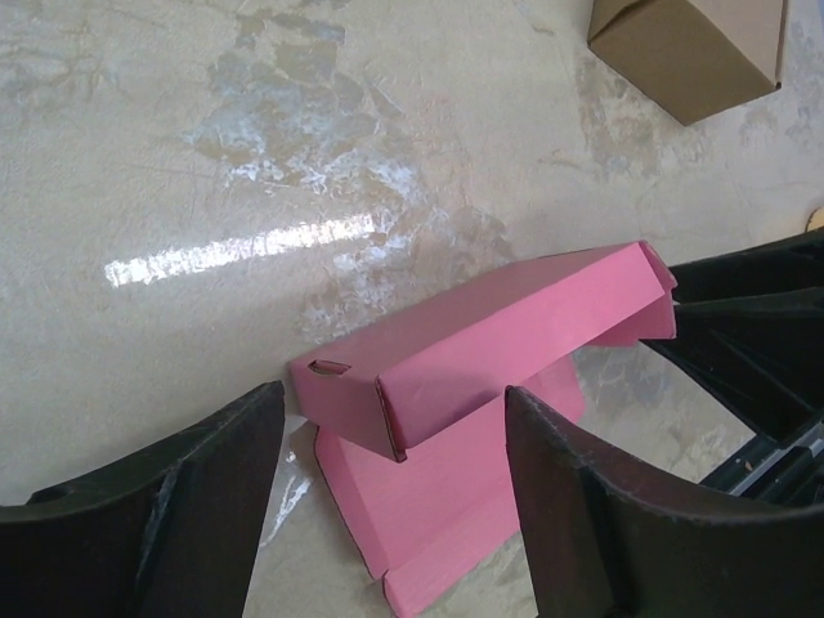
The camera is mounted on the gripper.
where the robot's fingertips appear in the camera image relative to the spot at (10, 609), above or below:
above
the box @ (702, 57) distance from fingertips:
29.6 cm
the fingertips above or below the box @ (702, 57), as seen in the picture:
below
